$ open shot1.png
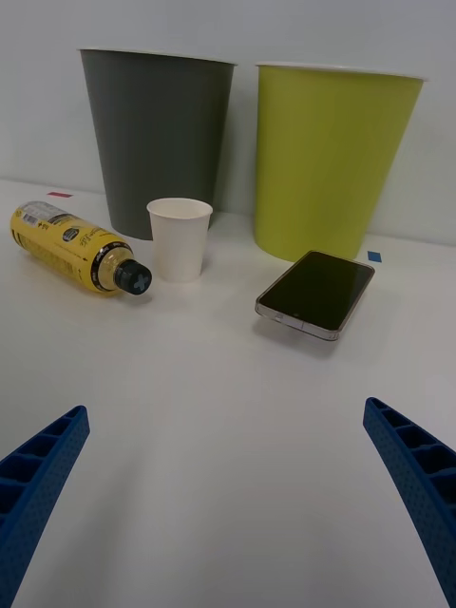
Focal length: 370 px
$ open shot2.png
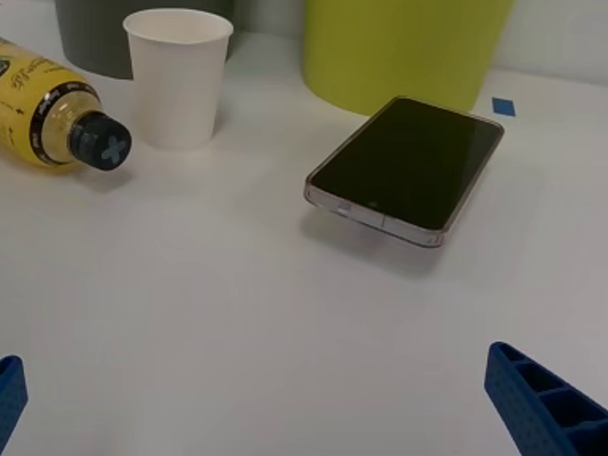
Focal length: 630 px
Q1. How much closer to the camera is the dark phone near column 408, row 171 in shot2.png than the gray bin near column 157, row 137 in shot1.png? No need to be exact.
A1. 4 in.

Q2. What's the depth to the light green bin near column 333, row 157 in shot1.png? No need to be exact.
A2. About 17 in.

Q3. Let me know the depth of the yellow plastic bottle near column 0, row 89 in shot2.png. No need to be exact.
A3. About 15 in.

